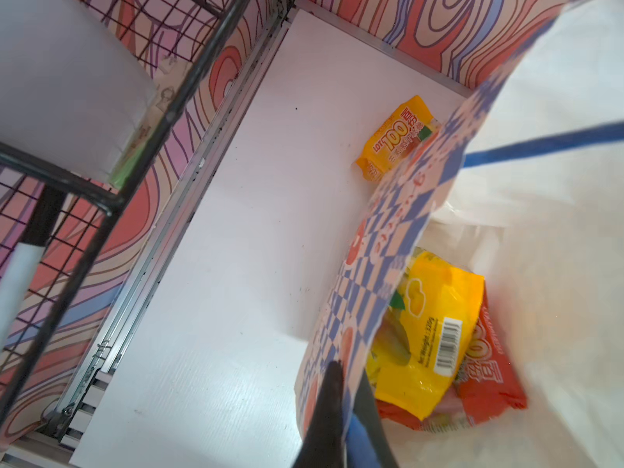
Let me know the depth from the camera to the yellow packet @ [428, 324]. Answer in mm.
Around 221mm
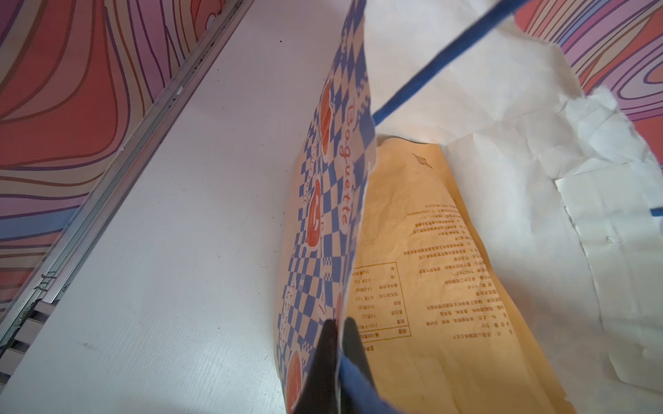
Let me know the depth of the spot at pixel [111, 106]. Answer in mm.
Around 299mm
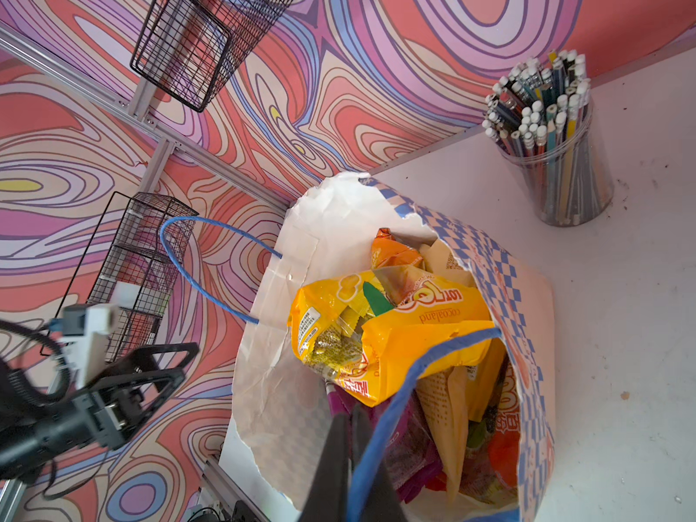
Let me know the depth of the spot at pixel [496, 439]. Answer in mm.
Around 289mm
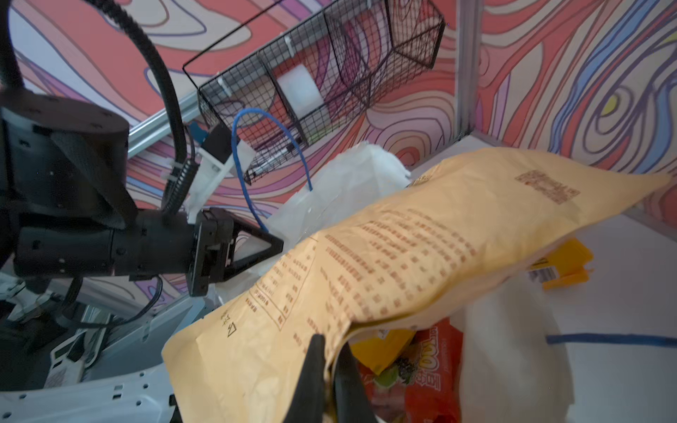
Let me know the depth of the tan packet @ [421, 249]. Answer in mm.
Around 98mm
